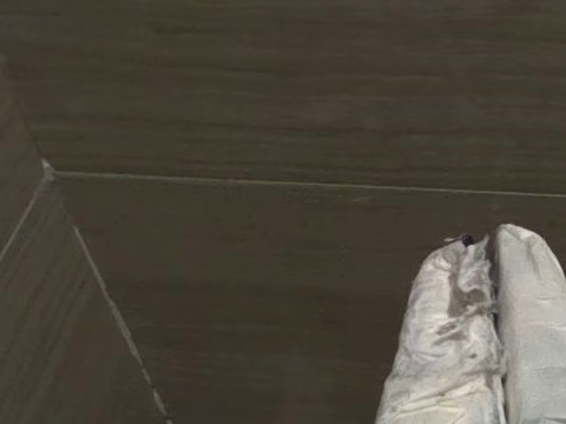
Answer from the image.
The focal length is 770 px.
Question: Between the surface at (314, 362) and the surface at (255, 209), which is further from where the shot was taken?
Answer: The surface at (314, 362) sits farther back.

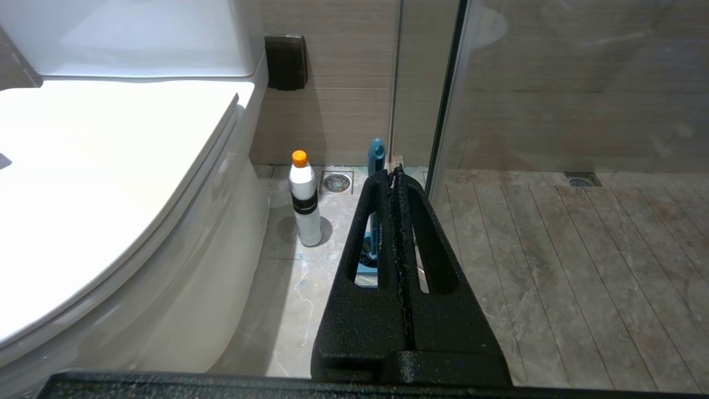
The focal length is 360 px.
Question: Between the surface at (208, 81) and the surface at (279, 277), which is further from where the shot was taken?
Answer: The surface at (279, 277) sits farther back.

